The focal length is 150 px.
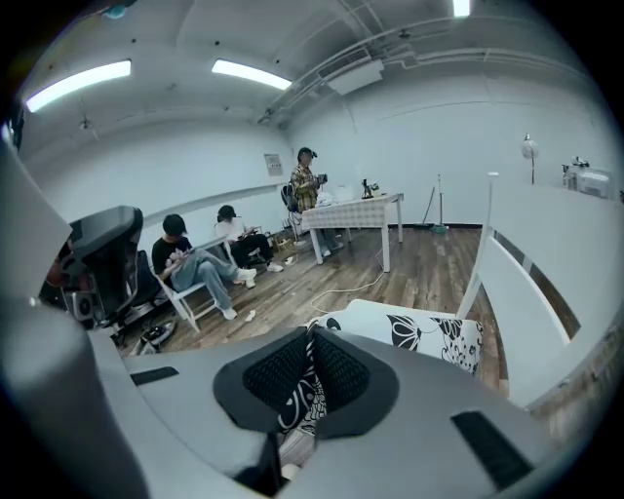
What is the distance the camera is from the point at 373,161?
2.426 meters

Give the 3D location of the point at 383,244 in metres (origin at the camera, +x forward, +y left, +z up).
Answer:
(1.329, -0.683, 0.090)

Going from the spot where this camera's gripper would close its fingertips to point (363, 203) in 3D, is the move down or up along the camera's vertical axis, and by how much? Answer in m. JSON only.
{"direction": "up", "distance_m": 0.513}

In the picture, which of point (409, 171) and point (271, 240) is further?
point (271, 240)

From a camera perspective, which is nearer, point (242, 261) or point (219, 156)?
point (242, 261)

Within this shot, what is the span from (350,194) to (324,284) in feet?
4.008

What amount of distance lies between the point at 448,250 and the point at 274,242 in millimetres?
3072

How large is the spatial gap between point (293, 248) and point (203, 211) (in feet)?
6.105

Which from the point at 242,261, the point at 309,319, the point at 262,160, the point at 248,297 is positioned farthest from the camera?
the point at 262,160

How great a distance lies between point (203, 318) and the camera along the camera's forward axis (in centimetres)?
136.3

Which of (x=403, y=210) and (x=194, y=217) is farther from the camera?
(x=403, y=210)

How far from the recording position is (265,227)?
317.7 centimetres

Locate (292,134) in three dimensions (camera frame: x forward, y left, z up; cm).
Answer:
(312.3, 49.5, 304.4)

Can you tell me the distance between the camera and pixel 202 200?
7.115 ft

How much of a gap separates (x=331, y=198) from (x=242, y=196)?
2.000m

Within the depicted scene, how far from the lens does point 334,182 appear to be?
10.203ft

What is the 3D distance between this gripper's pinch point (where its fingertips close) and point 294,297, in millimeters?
1401

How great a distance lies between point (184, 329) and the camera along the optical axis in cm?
119.8

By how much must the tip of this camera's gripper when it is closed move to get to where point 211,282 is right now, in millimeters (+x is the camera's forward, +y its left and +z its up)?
(1039, 893, -201)

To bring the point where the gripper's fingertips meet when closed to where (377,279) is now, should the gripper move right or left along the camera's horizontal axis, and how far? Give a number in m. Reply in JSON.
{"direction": "right", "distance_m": 0.651}

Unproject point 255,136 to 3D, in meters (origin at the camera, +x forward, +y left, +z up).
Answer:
(2.633, 1.248, 2.580)

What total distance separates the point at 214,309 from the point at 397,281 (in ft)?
6.592

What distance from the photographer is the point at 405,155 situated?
2.050 m

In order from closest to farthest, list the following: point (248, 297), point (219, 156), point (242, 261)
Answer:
point (248, 297), point (242, 261), point (219, 156)

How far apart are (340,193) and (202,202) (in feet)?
7.714

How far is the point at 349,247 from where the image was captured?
7.756 ft

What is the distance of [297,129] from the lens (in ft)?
9.810
